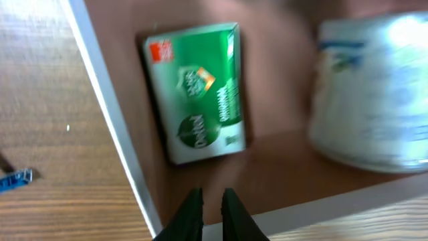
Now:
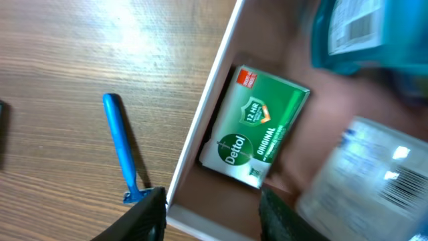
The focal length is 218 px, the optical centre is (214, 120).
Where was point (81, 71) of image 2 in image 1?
out of view
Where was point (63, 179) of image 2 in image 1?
out of view
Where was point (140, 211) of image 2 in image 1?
on the gripper
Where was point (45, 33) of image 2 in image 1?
out of view
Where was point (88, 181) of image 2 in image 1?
out of view
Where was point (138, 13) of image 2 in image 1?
out of view
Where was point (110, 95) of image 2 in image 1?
out of view
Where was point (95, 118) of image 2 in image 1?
out of view
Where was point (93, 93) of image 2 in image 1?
out of view
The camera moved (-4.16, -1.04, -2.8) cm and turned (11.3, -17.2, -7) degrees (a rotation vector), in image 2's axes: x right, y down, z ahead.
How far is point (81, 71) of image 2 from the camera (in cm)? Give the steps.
Match in image 1: out of view, so can't triangulate
Estimated depth ≈ 21.1 cm
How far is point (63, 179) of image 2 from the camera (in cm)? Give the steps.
Match in image 1: out of view, so can't triangulate
Estimated depth ≈ 24.3 cm
